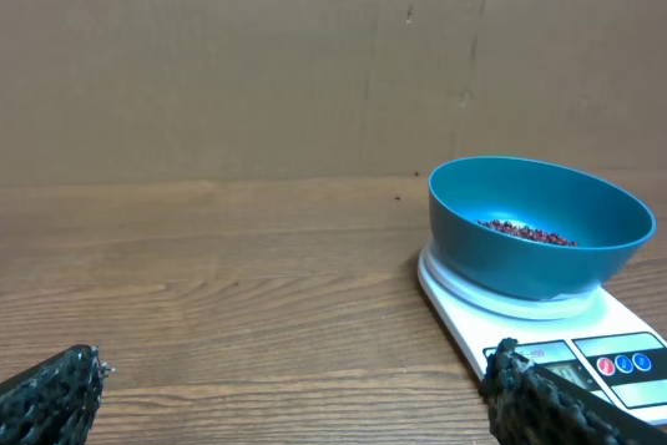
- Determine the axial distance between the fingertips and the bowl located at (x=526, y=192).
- ~31.0 cm
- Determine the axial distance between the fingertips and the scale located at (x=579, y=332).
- ~17.2 cm
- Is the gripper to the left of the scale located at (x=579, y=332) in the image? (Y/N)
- Y
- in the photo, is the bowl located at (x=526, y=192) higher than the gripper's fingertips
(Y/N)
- Y
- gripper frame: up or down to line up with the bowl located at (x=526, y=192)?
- down
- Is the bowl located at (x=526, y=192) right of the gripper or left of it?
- right
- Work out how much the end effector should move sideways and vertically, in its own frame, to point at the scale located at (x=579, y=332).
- 21.6 cm to the right and 13.8 cm down
